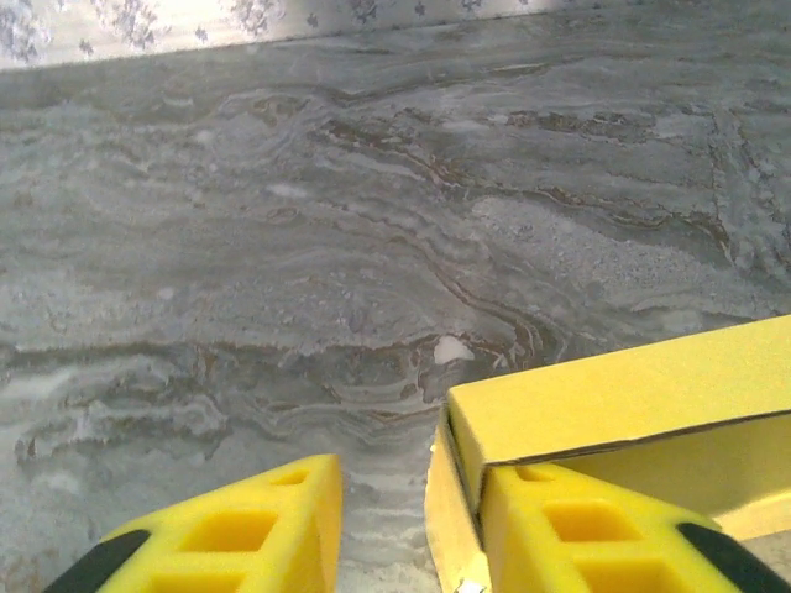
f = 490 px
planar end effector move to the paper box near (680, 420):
51 mm to the right, 12 mm up
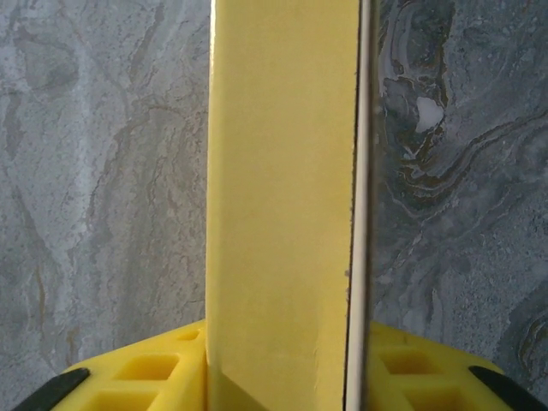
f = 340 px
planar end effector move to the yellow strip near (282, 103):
0 mm to the right, 63 mm up
